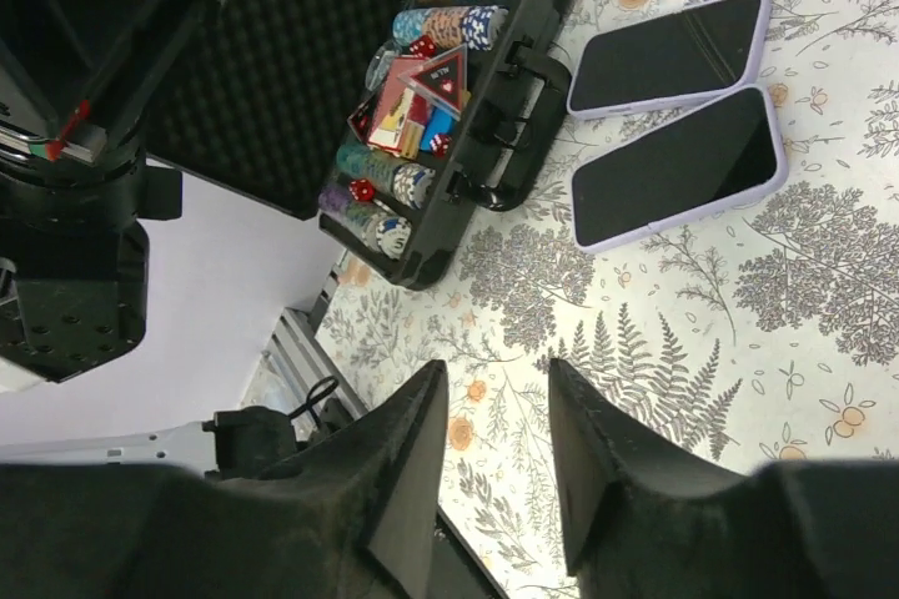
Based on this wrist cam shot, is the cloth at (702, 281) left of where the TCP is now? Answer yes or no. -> No
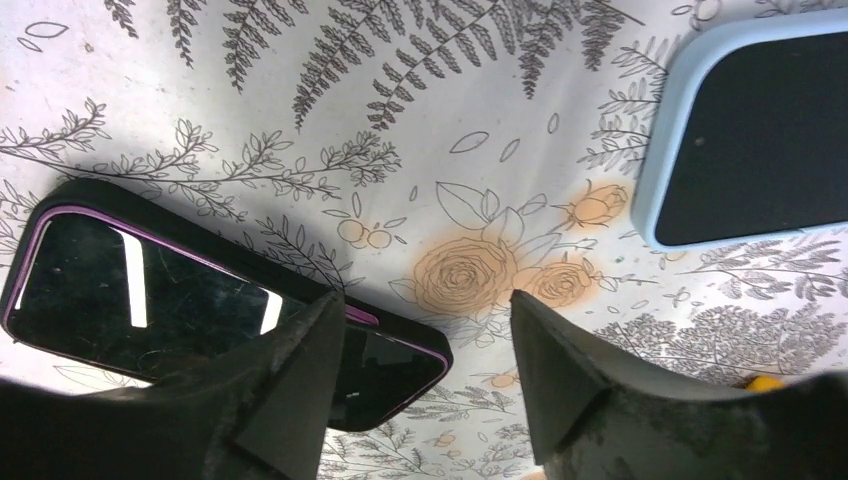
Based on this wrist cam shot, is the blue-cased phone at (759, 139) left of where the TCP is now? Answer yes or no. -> No
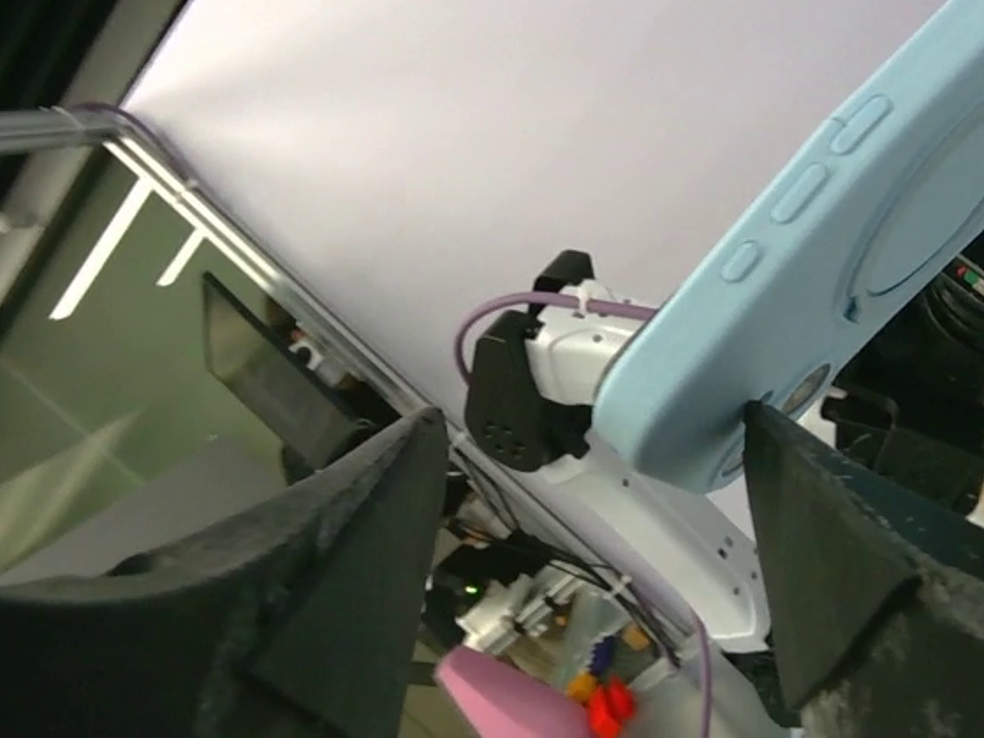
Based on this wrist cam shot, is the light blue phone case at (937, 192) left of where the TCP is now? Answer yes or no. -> No
